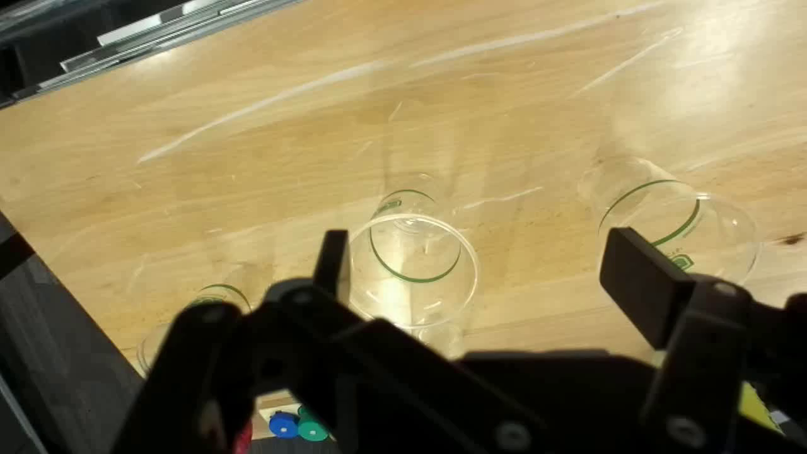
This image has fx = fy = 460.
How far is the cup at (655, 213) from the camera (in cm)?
38.8
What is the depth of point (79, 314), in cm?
162.5
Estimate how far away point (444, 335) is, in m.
0.487
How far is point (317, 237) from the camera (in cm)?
43.1
